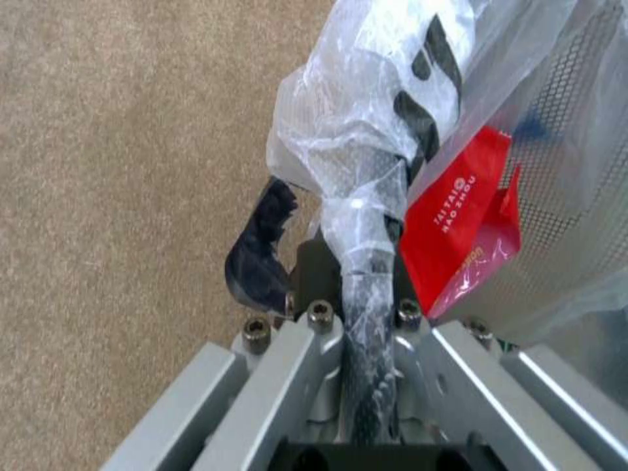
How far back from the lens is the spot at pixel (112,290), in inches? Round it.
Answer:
Looks like 13 inches.
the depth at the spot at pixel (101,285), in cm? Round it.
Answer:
I'd estimate 33 centimeters.
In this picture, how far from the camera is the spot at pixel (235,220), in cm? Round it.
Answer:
Estimated at 38 centimeters.
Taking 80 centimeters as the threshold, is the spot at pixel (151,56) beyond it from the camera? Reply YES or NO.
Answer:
NO
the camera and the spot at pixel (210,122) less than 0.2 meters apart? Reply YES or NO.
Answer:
NO
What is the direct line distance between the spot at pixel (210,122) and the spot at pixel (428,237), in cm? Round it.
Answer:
Looks like 30 centimeters.
